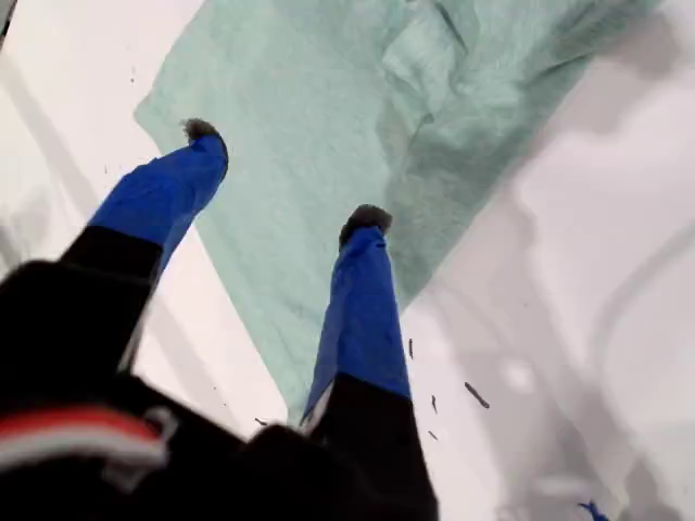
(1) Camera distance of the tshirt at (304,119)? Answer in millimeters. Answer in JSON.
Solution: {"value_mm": 300}
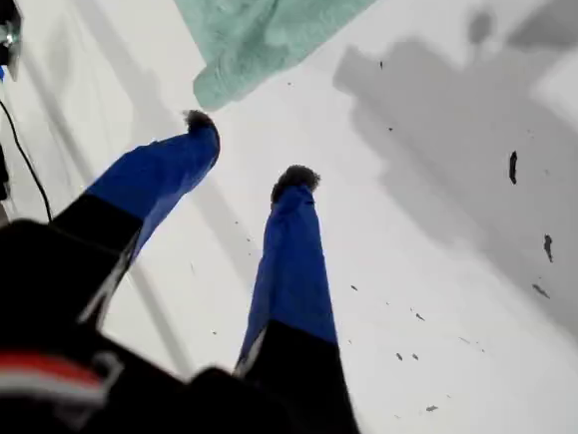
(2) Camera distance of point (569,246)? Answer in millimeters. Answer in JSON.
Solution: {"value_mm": 155}
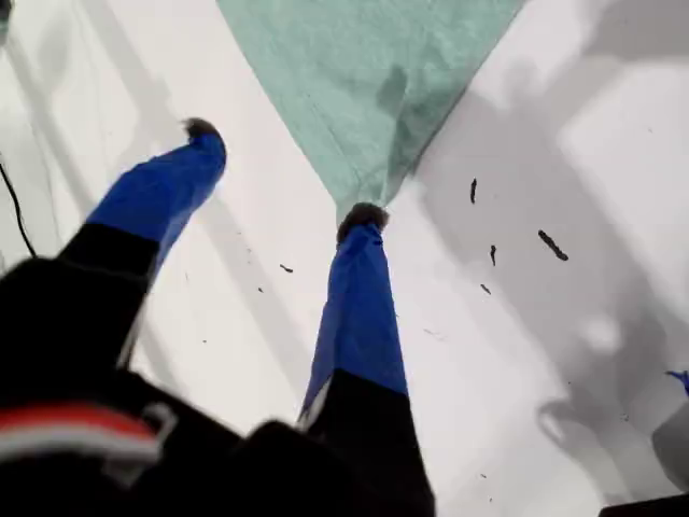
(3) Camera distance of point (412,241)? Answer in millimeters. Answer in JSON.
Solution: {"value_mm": 245}
